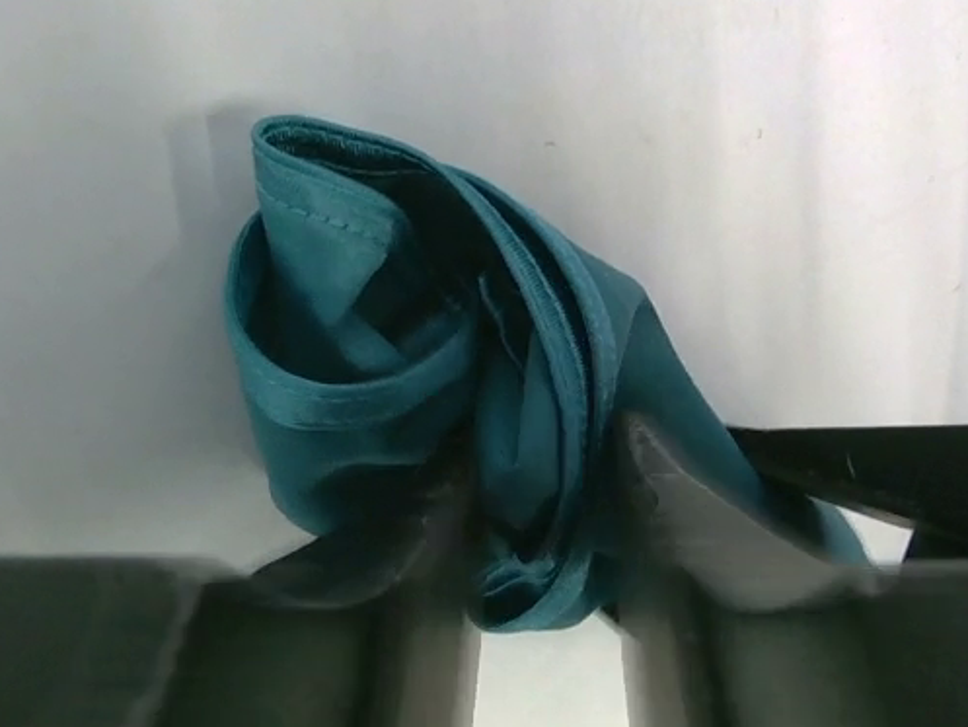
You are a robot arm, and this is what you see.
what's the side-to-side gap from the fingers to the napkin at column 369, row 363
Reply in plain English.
My estimate is 3 cm to the left.
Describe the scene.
A crumpled teal cloth with stitched hems is bunched up over a pale surface. Two blurry dark gripper fingers reach in from the bottom, on either side of part of the cloth. A black object juts in from the right edge.
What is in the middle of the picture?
It is a crumpled piece of fabric with stitched edges.
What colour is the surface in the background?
White to light grey.
